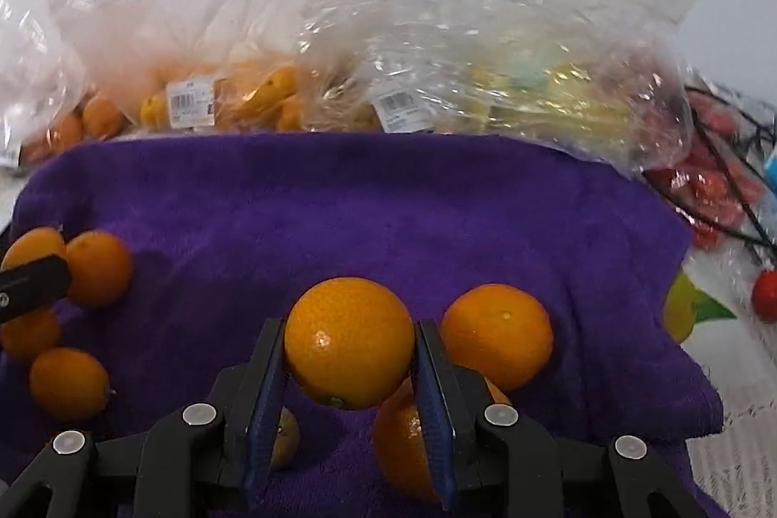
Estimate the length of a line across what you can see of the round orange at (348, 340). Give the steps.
Physical size ≈ 3.3 cm
Edges: (336, 406), (360, 279)
Size in the image = √((360 - 336)² + (406 - 279)²) = 129 px
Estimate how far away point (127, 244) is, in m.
0.232
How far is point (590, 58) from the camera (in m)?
0.176
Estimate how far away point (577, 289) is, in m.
0.166
